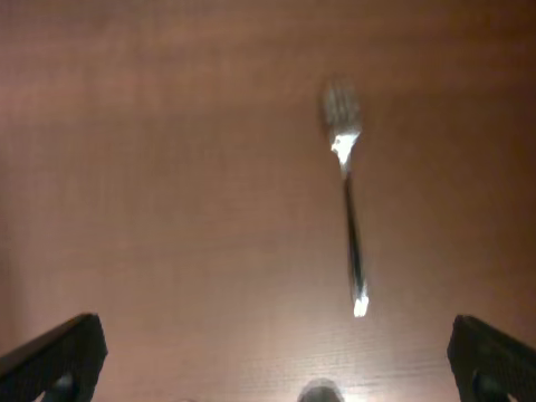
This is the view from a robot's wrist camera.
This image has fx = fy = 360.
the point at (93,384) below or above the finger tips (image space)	Below.
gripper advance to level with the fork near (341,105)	10.4 in.
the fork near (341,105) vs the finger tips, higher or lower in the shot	Higher.
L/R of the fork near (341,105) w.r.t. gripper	Right.
